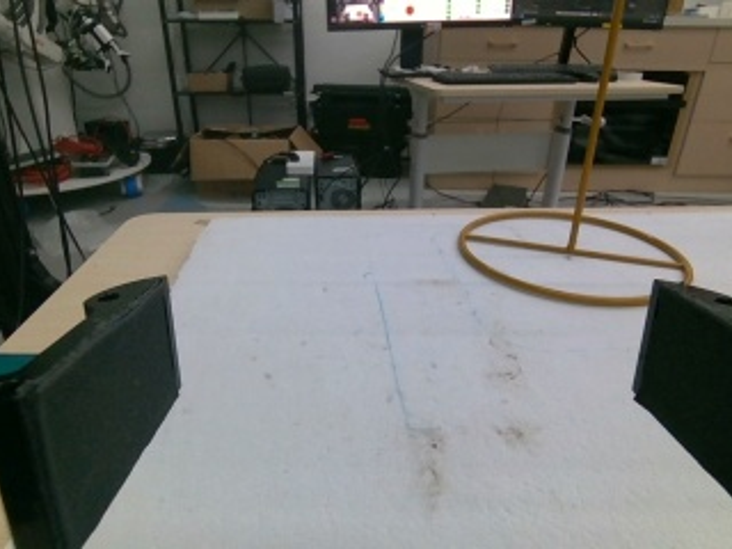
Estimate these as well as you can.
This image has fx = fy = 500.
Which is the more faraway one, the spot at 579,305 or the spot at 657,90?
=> The spot at 657,90.
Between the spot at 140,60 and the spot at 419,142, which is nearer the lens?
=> The spot at 419,142.
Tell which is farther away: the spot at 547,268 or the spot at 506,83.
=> The spot at 506,83.
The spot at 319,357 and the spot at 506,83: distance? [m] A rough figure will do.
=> 1.5 metres.
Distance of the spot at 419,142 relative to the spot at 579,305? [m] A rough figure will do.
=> 1.6 metres.
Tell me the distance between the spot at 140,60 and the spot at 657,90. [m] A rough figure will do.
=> 2.7 metres.
